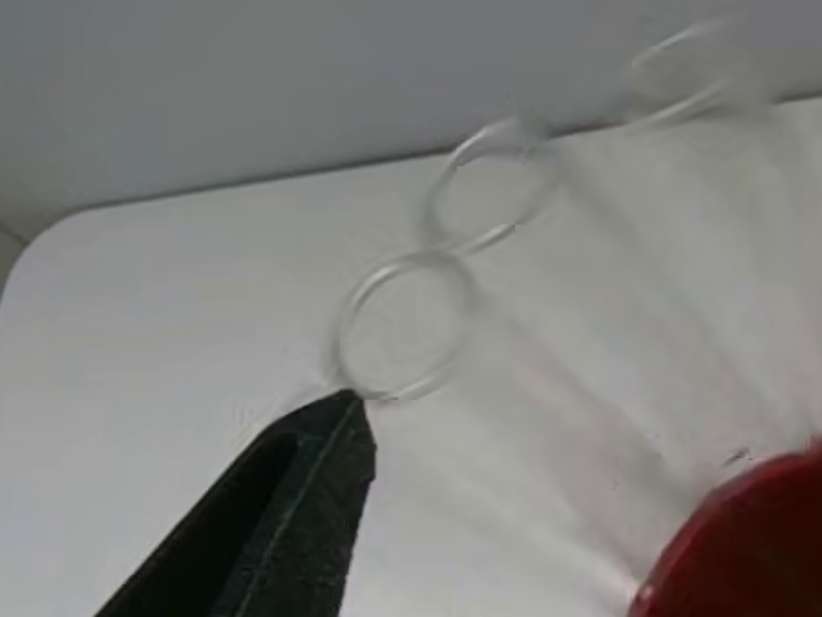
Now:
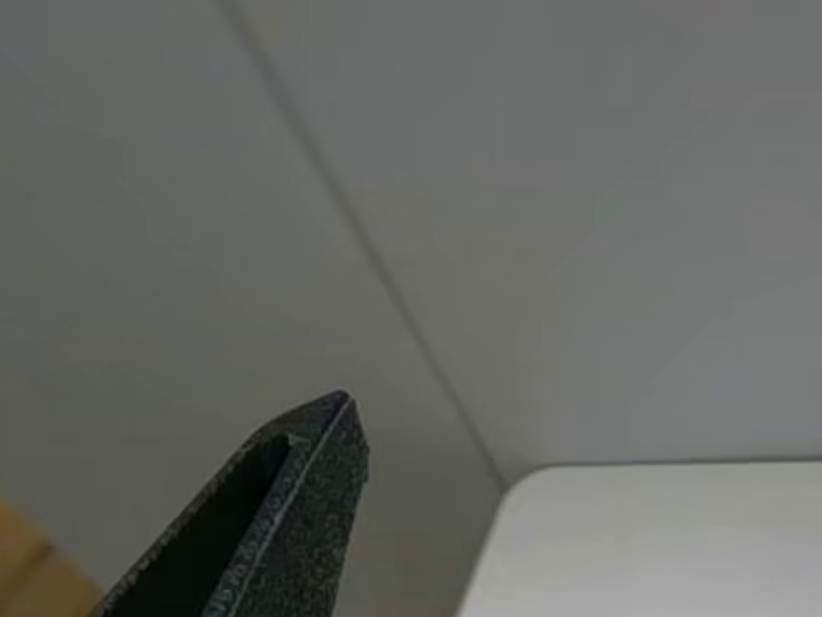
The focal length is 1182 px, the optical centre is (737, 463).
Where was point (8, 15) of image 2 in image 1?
out of view
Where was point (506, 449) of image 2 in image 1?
out of view
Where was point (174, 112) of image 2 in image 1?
out of view
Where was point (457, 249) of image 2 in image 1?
out of view
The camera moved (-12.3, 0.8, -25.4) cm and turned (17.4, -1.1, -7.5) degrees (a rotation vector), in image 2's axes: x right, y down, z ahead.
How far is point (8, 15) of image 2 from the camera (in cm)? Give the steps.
Match in image 1: out of view, so can't triangulate
Depth by eye ≈ 53.2 cm
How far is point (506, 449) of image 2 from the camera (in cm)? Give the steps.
Match in image 1: out of view, so can't triangulate
Depth by eye ≈ 71.2 cm
